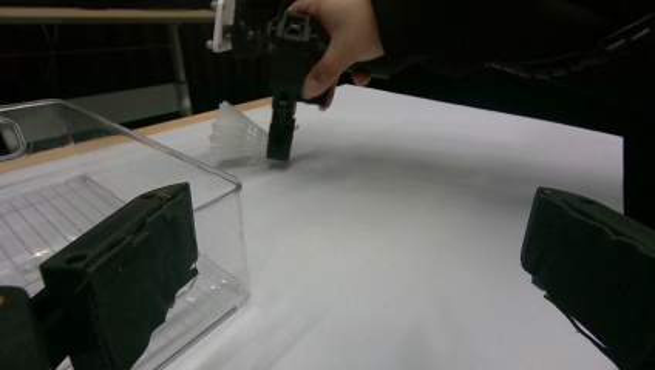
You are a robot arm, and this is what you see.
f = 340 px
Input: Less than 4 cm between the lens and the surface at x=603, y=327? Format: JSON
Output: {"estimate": false}
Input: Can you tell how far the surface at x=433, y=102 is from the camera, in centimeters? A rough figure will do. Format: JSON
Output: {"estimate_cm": 64}
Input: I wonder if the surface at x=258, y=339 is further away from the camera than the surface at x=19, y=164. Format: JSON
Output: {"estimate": false}
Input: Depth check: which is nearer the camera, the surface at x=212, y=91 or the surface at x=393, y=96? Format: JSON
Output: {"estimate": "surface at x=393, y=96"}
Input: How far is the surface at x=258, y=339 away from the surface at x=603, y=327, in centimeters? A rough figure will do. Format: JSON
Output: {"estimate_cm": 15}
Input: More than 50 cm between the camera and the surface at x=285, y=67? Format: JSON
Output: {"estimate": false}
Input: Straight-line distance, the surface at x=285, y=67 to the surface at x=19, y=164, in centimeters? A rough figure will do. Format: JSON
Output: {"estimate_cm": 26}
